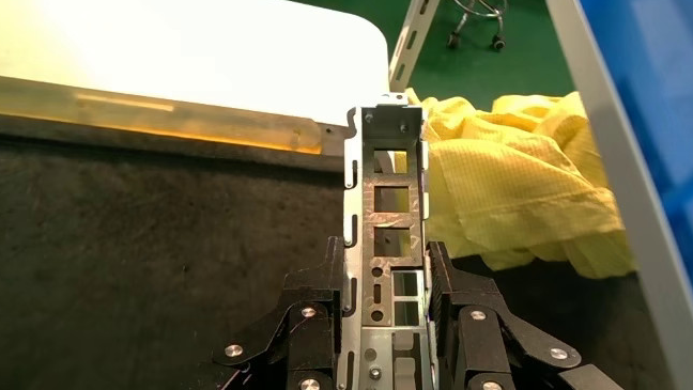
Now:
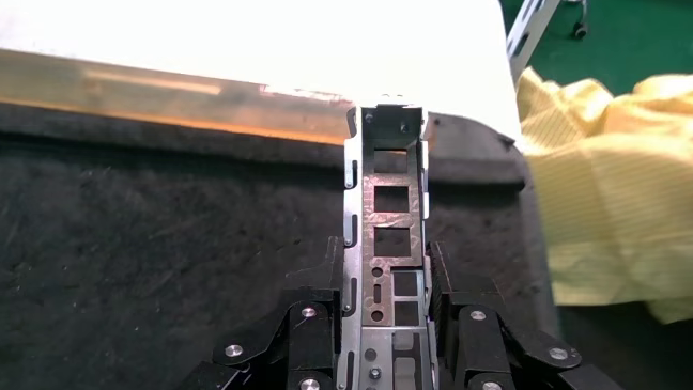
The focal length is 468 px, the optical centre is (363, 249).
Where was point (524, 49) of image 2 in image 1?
[403, 75]
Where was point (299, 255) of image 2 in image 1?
[229, 218]
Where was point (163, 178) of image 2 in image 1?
[136, 169]
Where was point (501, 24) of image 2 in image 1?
[385, 55]
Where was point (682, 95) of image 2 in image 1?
[519, 111]
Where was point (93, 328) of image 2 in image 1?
[96, 261]
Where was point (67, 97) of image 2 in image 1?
[65, 113]
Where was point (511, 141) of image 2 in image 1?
hidden
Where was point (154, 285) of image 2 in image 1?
[133, 236]
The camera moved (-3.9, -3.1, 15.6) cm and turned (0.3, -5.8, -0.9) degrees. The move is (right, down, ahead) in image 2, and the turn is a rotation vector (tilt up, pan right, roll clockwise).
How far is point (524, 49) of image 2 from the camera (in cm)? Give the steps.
Match in image 1: (403, 75)
Lens distortion: small
Corrected for the turn = (403, 75) rotated by (-0.3, 5.8, 0.9) degrees = (454, 76)
Disparity in x = 454 - 524 = -70 px
Pixels from centre = 454 - 363 = 91 px
Depth = (focal length * move right - pixels from centre * move ahead) / disparity = (468 * (-3.9) - 91 * 15.6) / (-70) = (-1825.2 - 1419.6) / (-70) = -3244.8 / (-70) = 46.4 cm
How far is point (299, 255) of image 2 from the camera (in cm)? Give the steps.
Match in image 1: (229, 218)
Lens distortion: small
Corrected for the turn = (229, 218) rotated by (-0.3, 5.8, 0.9) degrees = (279, 219)
Disparity in y = 219 - 255 = -36 px
Pixels from centre = 219 - 249 = -30 px
Depth = (focal length * move down - pixels from centre * move ahead) / disparity = (468 * (-3.1) - (-30) * 15.6) / (-36) = (-1450.8 - (-468)) / (-36) = -982.8 / (-36) = 27.3 cm
